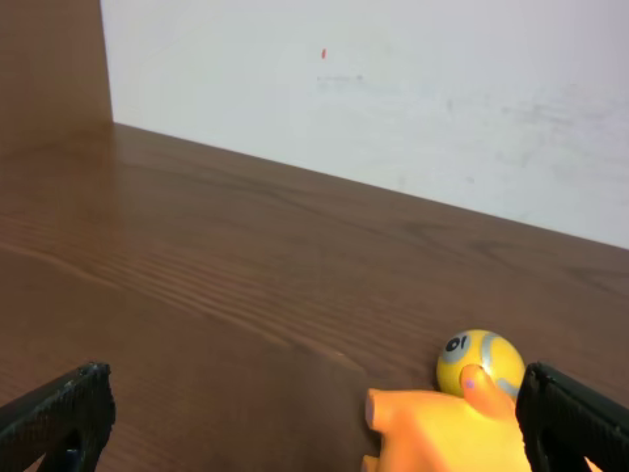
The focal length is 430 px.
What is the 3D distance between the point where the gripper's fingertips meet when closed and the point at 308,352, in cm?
24.6

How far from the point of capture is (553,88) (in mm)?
499

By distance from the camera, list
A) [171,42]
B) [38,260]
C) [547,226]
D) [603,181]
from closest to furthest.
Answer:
[38,260]
[603,181]
[547,226]
[171,42]

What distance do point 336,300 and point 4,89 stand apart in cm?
49.6

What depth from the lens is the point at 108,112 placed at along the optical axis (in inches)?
27.47

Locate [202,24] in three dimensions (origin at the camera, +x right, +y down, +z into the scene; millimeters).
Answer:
(-158, -297, 593)

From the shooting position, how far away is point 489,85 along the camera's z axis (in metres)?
0.52

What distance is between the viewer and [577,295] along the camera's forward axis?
449mm

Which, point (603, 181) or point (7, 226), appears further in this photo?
point (603, 181)

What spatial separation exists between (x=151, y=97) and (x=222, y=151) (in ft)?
0.47

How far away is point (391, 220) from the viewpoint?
53.9 cm

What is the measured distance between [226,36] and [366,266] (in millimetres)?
386

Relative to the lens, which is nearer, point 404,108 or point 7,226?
point 7,226

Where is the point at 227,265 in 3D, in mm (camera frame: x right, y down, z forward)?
(-86, 29, 417)

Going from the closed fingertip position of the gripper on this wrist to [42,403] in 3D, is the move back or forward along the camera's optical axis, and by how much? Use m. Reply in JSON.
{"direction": "back", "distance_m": 0.022}

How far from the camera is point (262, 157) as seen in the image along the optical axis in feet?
2.16

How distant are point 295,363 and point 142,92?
544mm

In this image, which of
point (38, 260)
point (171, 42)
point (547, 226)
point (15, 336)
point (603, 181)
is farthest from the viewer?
point (171, 42)

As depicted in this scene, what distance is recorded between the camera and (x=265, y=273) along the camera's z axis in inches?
16.32

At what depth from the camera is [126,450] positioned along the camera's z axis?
0.813ft

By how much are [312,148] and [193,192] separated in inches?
7.45

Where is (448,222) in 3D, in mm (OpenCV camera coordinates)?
(174, -18, 556)

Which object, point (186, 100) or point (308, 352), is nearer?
point (308, 352)

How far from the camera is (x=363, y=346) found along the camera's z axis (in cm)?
34.7

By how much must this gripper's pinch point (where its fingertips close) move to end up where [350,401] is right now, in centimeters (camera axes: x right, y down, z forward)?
(2.7, 8.3, 20.4)

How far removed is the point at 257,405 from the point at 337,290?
14.7cm

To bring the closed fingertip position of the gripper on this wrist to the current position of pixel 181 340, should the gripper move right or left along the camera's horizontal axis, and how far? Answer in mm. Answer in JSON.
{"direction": "left", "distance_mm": 101}
